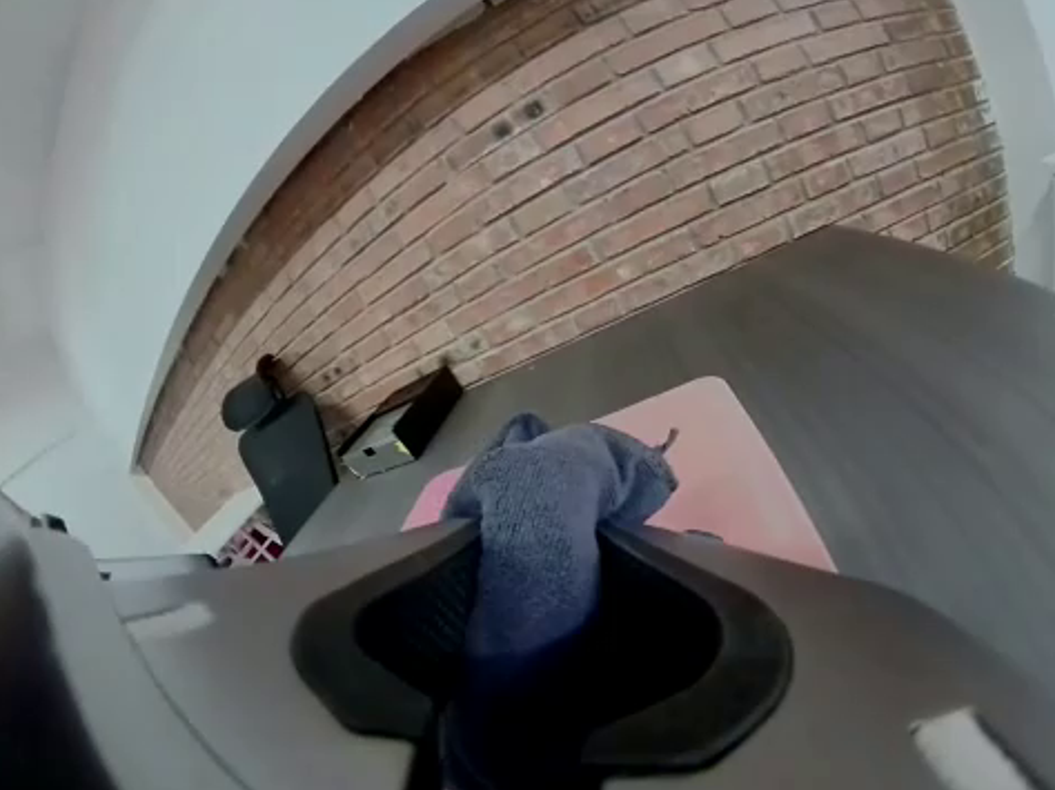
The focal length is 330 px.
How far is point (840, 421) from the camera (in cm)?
21.4
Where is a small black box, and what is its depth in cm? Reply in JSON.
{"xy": [395, 437], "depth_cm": 57.9}
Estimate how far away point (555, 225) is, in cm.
62.7
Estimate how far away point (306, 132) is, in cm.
51.8
